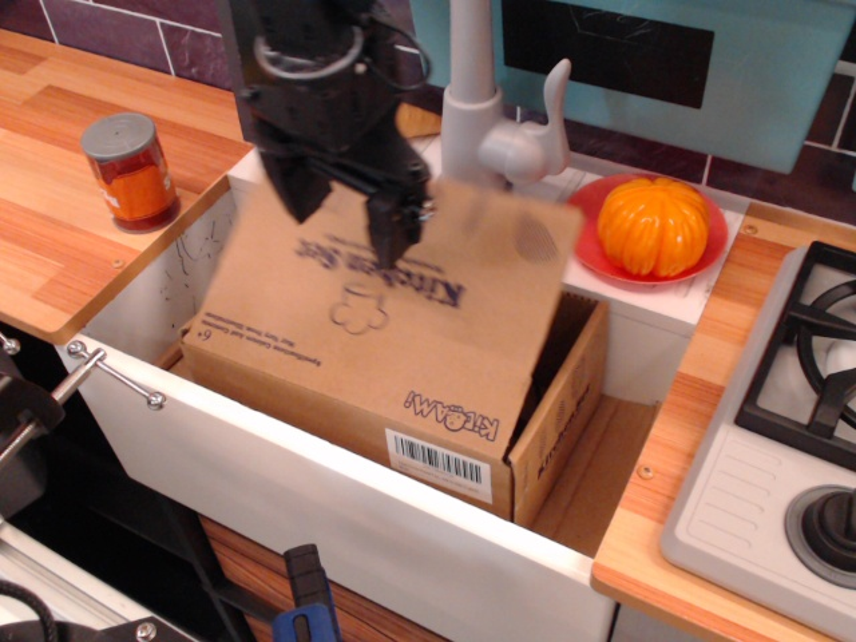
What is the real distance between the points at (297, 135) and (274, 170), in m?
0.035
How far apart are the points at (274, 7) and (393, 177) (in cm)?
7.9
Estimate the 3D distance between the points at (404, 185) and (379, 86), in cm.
4.2
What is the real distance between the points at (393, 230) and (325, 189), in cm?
7.7
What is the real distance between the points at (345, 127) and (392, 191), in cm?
3.3
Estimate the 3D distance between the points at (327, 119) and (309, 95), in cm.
1.1
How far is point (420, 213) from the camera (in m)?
0.344
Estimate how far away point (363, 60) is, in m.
0.322
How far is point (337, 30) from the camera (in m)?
0.302
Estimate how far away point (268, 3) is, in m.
0.290
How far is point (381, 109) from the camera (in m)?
0.349
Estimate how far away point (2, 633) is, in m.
0.257
